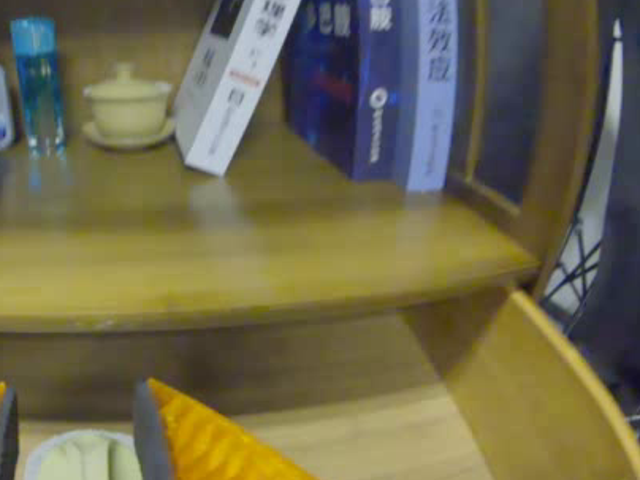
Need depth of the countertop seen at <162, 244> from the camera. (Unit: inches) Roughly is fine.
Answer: roughly 11 in
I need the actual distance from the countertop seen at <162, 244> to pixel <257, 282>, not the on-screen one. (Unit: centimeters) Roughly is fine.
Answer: roughly 7 cm
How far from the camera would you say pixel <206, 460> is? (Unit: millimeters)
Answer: roughly 105 mm
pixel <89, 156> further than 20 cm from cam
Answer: yes
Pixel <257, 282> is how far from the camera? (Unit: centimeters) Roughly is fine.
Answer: roughly 26 cm
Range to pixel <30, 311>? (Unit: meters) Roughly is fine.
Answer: roughly 0.21 m
